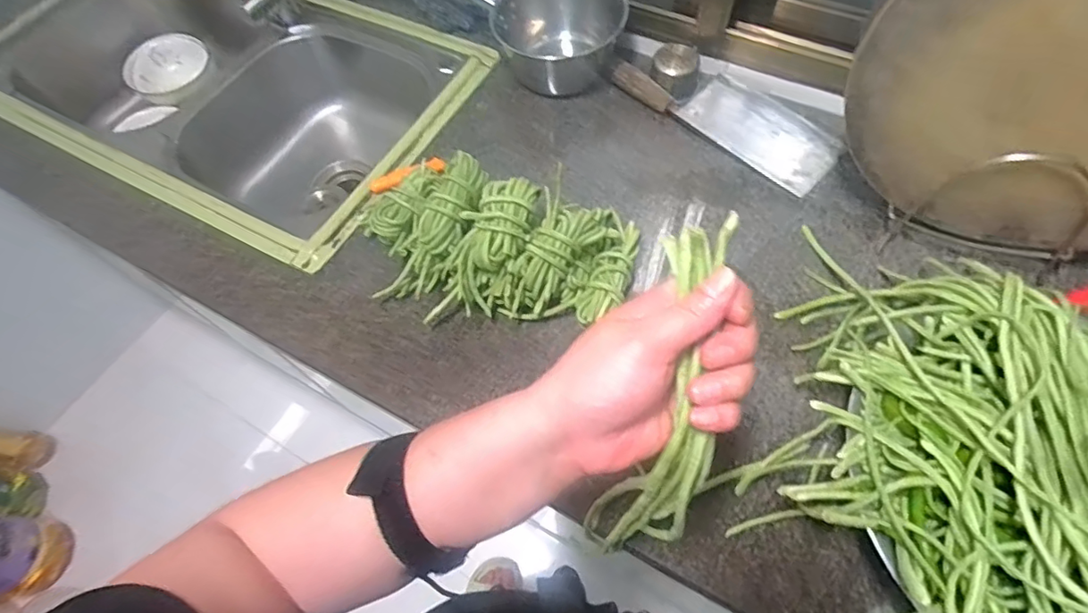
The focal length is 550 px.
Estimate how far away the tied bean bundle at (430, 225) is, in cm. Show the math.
Edges: (474, 158), (401, 298)
Real span: about 17.1 cm
Span in the image = sqrt((474 - 401)^2 + (298 - 158)^2) = 158 px
Depth = focal length * real span / span in the image = 550 * 17.1 / 158 = 59.5 cm
